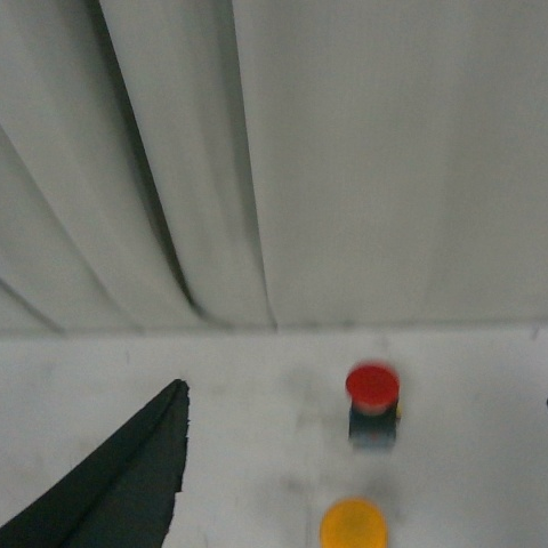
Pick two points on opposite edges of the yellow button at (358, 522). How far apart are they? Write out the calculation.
Physical span ≈ 3.6 cm
Endpoints: (321, 522), (385, 522)
Span in pixels = 385 − 321 = 64 px
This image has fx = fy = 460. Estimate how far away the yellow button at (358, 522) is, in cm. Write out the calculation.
Depth = focal length × physical span / span in pixels = 460 × 3.6 / 64 = 25.9 cm
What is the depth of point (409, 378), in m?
0.406
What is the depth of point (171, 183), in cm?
30.5
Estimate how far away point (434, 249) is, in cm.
34.8
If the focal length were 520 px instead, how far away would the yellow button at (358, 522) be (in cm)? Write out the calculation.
Depth = focal length × physical span / span in pixels = 520 × 3.6 / 64 = 29.2 cm
